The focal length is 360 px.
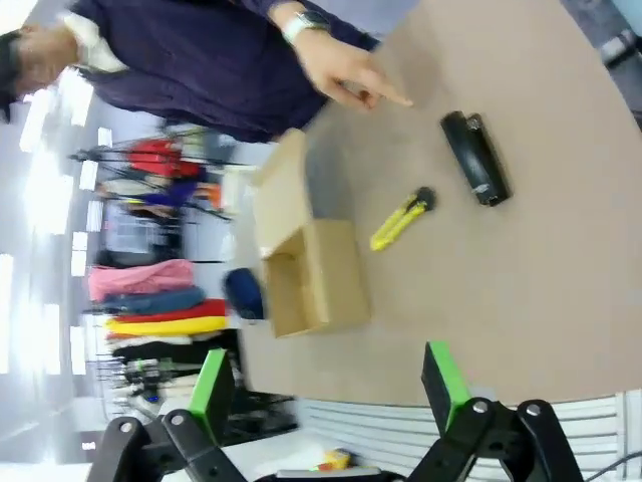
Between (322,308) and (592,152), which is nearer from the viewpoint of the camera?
(592,152)

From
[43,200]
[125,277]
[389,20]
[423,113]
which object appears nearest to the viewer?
[423,113]

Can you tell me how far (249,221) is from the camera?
1126 mm

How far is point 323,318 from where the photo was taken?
1.881ft

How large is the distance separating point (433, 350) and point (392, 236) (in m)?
0.433

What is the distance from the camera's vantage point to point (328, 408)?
39.19 inches

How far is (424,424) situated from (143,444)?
704 mm

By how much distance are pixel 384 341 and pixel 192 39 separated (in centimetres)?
65.8

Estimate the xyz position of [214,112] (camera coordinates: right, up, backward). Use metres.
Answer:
(-0.240, 0.303, -0.750)

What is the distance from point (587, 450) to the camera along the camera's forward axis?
36.4 cm

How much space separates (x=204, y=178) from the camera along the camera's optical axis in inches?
173.72

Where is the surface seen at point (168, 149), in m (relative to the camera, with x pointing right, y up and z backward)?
(-1.798, 1.166, -3.892)

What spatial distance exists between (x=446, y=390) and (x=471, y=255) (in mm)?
357

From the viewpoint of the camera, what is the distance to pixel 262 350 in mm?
1042

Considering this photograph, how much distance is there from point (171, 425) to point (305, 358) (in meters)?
0.749

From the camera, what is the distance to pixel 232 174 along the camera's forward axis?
2.881 m

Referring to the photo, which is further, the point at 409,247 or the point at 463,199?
the point at 409,247

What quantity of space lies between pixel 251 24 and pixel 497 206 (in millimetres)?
570

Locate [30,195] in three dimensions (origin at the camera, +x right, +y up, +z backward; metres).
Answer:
(-3.513, 0.646, -3.352)

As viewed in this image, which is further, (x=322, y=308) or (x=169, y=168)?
(x=169, y=168)

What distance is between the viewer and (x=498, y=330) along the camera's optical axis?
0.391 meters

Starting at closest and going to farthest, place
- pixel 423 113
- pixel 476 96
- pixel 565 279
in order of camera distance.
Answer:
1. pixel 565 279
2. pixel 476 96
3. pixel 423 113

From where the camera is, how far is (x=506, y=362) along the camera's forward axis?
1.242 feet
